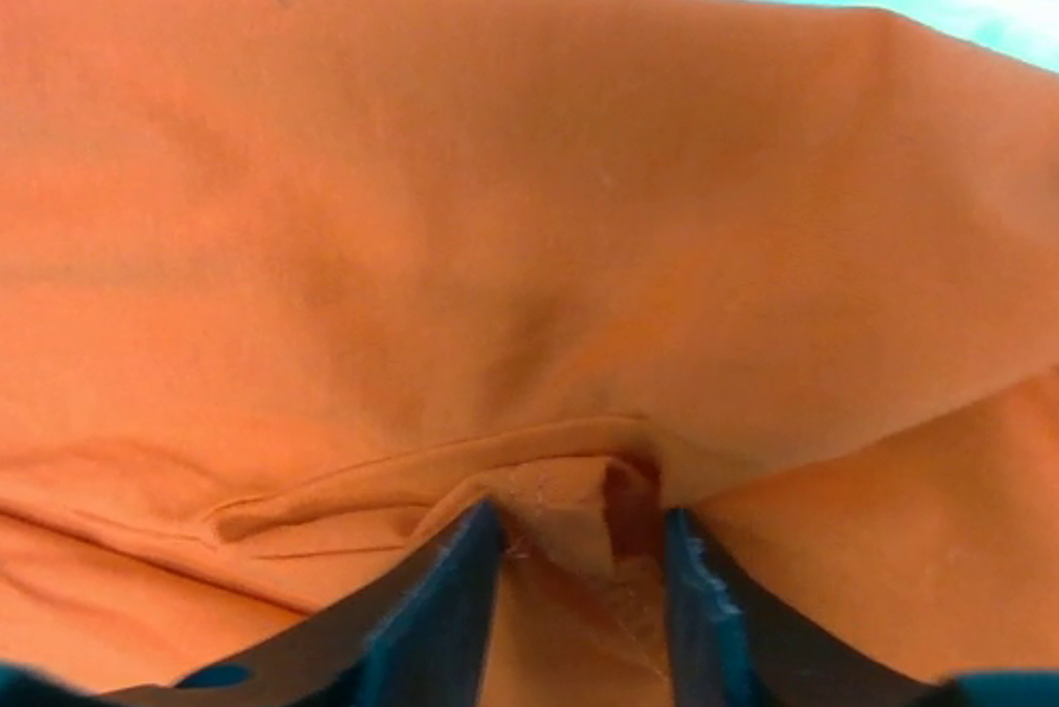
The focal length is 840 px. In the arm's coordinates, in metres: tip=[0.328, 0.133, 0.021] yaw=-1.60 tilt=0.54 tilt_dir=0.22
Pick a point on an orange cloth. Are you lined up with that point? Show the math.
Orange cloth: pixel (325, 253)
Where the gripper would land: (578, 528)
Offset right in the image ≈ -0.044 m
Offset up in the image ≈ 0.047 m
Image right, in the arm's axes = (cos(yaw), sin(yaw)) = (cos(-1.60), sin(-1.60)) = (-0.029, -1.000)
Image up, in the arm's axes = (-sin(yaw), cos(yaw)) = (1.000, -0.029)
Move = offset right · image right + offset up · image up = -0.044 · (-0.029, -1.000) + 0.047 · (1.000, -0.029) = (0.048, 0.043) m
Target = tip + move = (0.328, 0.133) + (0.048, 0.043) = (0.376, 0.176) m
Distance to move = √(0.048² + 0.043²) = 0.064 m
Lined up (within 0.02 m)? 0.064 ≥ 0.02, so no
